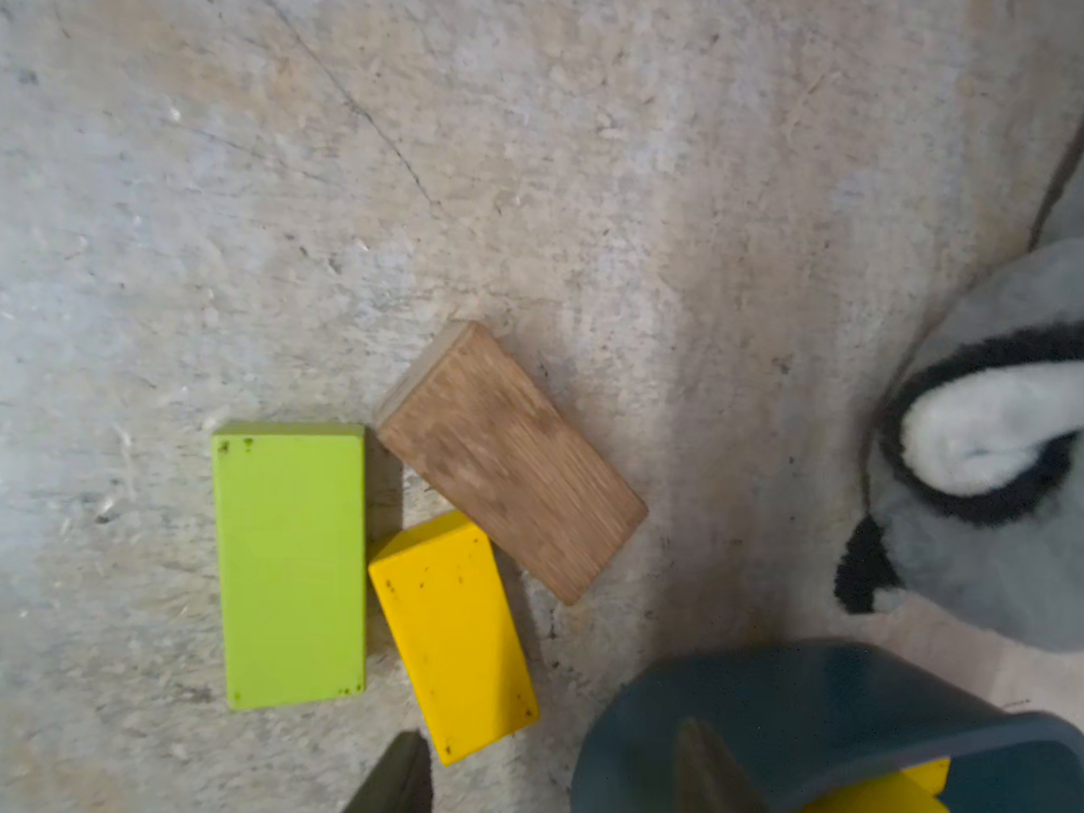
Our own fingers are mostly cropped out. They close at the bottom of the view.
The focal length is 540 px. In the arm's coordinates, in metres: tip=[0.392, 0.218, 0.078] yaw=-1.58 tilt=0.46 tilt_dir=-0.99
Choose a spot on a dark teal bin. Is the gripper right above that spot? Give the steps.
Dark teal bin: pixel (825, 713)
Going straight down, the gripper lands at: (478, 634)
Error right in the image ≈ 0.083 m
Error up in the image ≈ -0.020 m
Image right, in the arm's axes = (cos(yaw), sin(yaw)) = (cos(-1.58), sin(-1.58)) = (-0.009, -1.000)
Image up, in the arm's axes = (-sin(yaw), cos(yaw)) = (1.000, -0.009)
Move = error right × image right + error up × image up = 0.083 × (-0.009, -1.000) + (-0.020) × (1.000, -0.009) = (-0.021, -0.083) m
Goal = tip + move = (0.392, 0.218) + (-0.021, -0.083) = (0.371, 0.135) m
Length of the move = √((-0.021)² + (-0.083)²) = 0.086 m
Lined up (within 0.02 m)? 0.086 ≥ 0.02, so no
